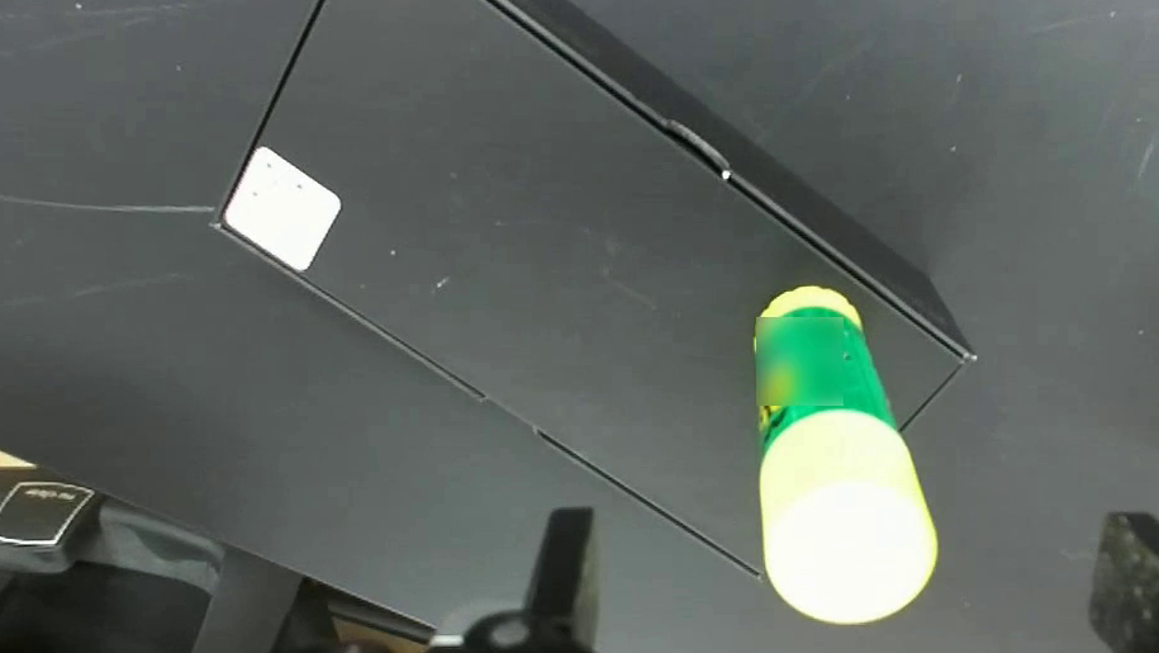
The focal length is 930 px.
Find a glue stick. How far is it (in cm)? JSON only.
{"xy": [850, 535], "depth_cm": 15.7}
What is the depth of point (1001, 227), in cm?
32.3
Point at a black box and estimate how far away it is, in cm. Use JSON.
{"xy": [517, 203], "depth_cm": 25.3}
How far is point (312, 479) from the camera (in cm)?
39.2
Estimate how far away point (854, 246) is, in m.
0.277
